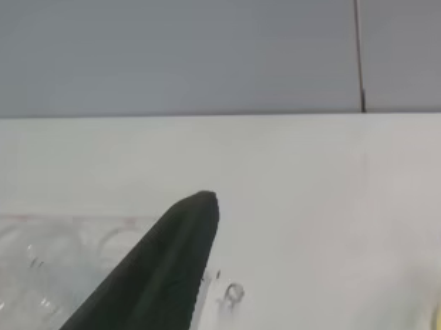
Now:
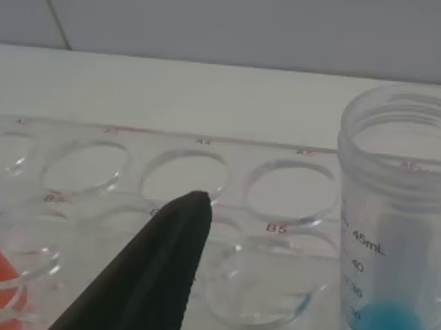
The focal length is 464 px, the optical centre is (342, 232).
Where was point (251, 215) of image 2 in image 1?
[93, 241]
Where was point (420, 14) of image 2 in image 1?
[212, 69]
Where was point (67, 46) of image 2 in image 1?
out of view
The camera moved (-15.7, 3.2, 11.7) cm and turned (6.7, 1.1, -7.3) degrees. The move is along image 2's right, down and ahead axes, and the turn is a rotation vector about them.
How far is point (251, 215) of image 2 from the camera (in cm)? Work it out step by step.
Match in image 1: (93, 241)
Lens distortion: small
Corrected for the turn = (93, 241) rotated by (-6.7, -1.1, 7.3) degrees = (78, 263)
Shift in x = 78 - 251 = -173 px
Pixels from centre = 78 - 342 = -264 px
Depth = (focal length * move right - pixels from centre * move ahead) / shift = (464 * (-15.7) - (-264) * 11.7) / (-173) = (-7284.8 - (-3088.8)) / (-173) = -4196 / (-173) = 24.3 cm
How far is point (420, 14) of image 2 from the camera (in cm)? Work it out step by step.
Match in image 1: (212, 69)
Lens distortion: small
Corrected for the turn = (212, 69) rotated by (-6.7, -1.1, 7.3) degrees = (225, 112)
Shift in x = 225 - 420 = -195 px
Pixels from centre = 225 - 342 = -117 px
Depth = (focal length * move right - pixels from centre * move ahead) / shift = (464 * (-15.7) - (-117) * 11.7) / (-195) = (-7284.8 - (-1368.9)) / (-195) = -5915.9 / (-195) = 30.3 cm
